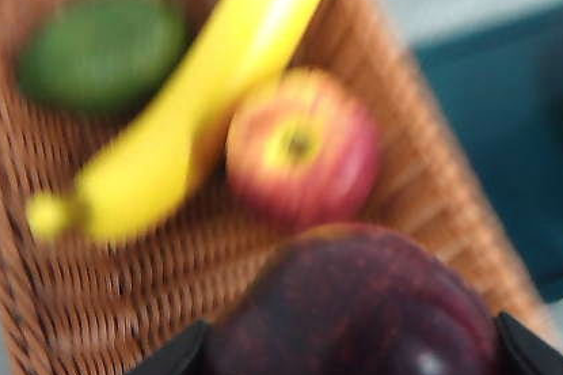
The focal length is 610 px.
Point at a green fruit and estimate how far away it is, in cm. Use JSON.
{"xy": [101, 50], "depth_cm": 28.5}
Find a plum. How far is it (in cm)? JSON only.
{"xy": [352, 371], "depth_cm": 9.6}
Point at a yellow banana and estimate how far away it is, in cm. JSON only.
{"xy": [204, 93], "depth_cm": 28.8}
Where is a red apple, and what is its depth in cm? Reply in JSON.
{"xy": [304, 146], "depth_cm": 26.2}
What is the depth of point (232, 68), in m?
0.29
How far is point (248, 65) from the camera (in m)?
0.29
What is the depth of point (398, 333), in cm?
9.8
